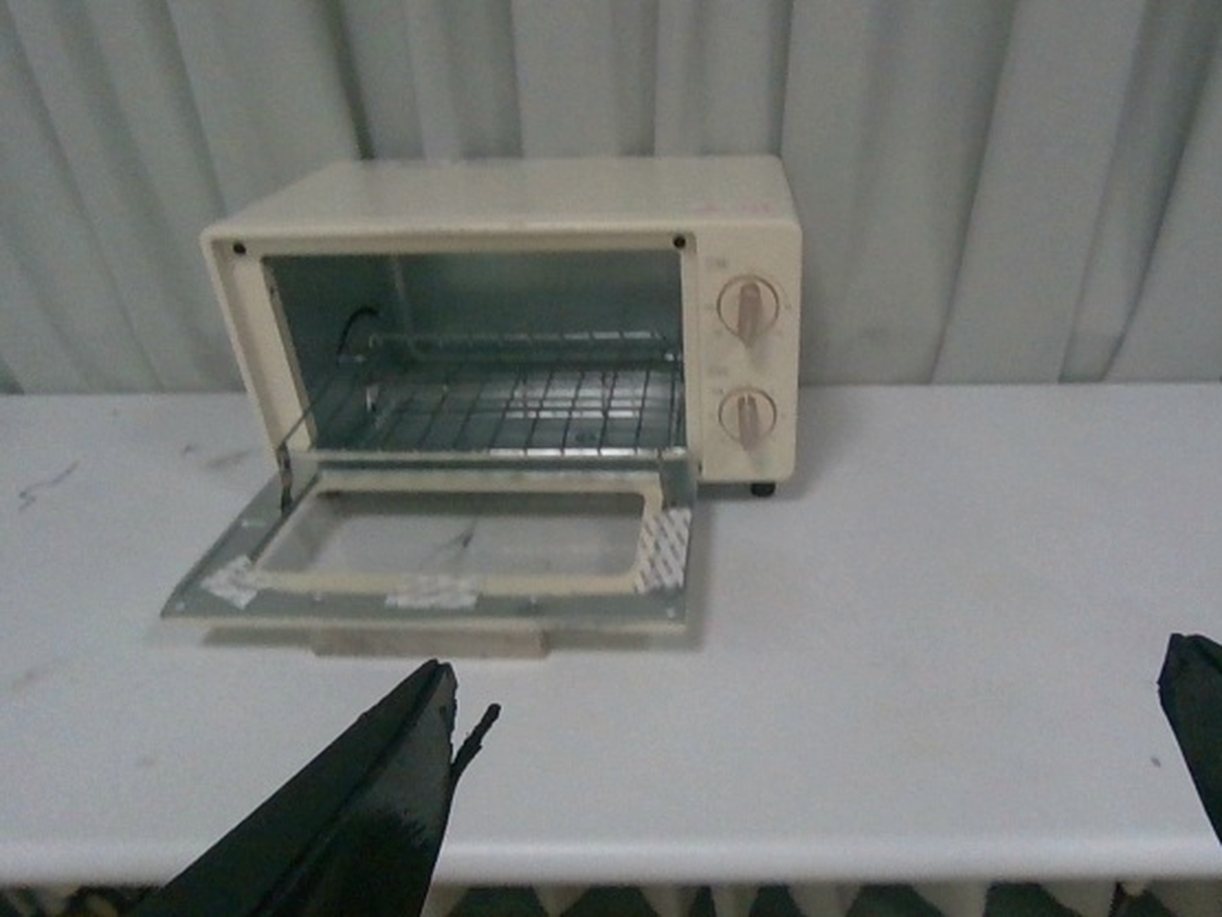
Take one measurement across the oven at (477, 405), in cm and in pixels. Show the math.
Actual size ~ 35.6 cm
Opposite edges: (256, 405), (794, 405)
Size in pixels = 794 - 256 = 538 px
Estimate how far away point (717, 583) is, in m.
0.552
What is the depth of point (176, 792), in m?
0.407
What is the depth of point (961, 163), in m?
0.683
